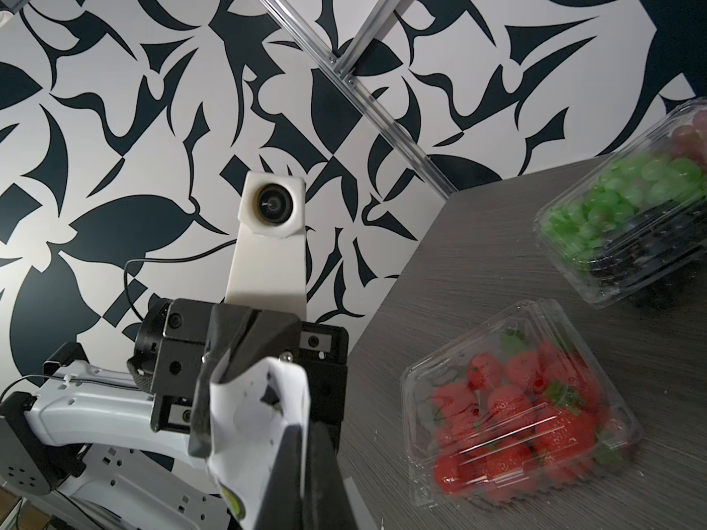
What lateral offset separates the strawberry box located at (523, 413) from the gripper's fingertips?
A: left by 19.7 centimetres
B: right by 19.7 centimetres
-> B
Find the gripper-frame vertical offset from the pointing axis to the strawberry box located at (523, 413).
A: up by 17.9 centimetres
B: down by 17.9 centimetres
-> B
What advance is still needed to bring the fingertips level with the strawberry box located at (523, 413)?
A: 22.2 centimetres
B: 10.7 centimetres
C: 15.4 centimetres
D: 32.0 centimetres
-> C
